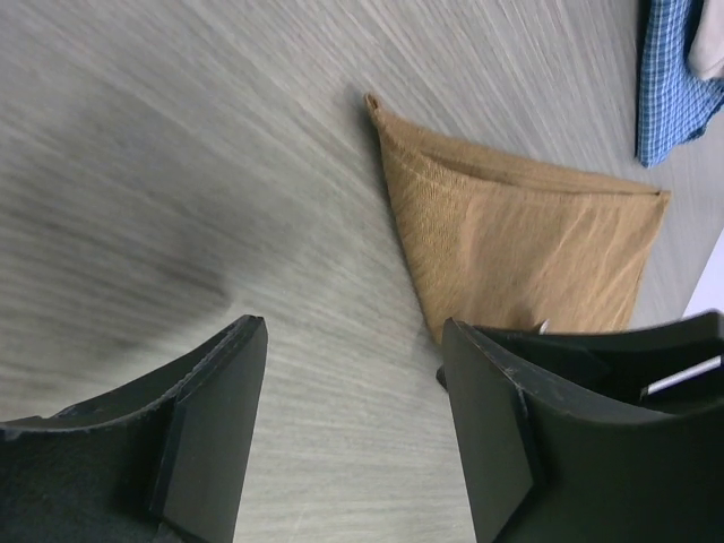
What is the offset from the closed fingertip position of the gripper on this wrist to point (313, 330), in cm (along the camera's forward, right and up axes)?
(4.0, -1.8, -0.6)

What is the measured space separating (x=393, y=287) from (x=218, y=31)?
0.130 m

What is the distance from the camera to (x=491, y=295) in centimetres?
28.4

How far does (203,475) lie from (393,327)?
14.4 cm

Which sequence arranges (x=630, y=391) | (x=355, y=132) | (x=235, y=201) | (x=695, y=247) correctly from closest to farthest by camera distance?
(x=235, y=201), (x=355, y=132), (x=630, y=391), (x=695, y=247)

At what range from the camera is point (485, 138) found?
0.761 ft

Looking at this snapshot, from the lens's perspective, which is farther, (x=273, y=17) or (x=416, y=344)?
(x=416, y=344)

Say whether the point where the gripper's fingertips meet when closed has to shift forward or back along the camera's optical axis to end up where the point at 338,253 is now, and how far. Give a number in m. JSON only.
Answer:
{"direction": "forward", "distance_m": 0.037}

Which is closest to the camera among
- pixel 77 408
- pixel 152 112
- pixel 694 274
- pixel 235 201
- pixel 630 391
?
pixel 77 408

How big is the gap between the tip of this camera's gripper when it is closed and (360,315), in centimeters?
5.7

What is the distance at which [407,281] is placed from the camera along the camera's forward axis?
22.3 centimetres

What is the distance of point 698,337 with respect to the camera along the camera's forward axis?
0.632 feet

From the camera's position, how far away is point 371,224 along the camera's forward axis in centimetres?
19.4

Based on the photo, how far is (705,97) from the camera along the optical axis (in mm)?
373

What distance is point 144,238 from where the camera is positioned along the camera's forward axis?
0.132m

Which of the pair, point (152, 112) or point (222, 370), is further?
point (152, 112)

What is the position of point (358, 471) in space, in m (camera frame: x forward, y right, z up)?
(0.243, -0.003, -0.108)

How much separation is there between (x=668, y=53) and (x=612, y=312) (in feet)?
0.859

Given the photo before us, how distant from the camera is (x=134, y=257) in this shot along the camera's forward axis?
0.132 metres

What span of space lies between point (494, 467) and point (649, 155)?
1.262ft

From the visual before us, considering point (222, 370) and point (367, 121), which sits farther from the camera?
point (367, 121)

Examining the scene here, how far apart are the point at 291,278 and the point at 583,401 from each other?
4.63 inches

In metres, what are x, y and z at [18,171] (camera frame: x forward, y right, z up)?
(0.107, -0.084, 0.025)

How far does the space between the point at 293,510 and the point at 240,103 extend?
18.6 centimetres

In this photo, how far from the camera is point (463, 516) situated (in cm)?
36.4

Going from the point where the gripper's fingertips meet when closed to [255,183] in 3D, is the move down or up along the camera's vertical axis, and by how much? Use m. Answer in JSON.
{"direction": "up", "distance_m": 0.049}

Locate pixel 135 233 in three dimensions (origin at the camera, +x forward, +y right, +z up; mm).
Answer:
(130, -67, 12)
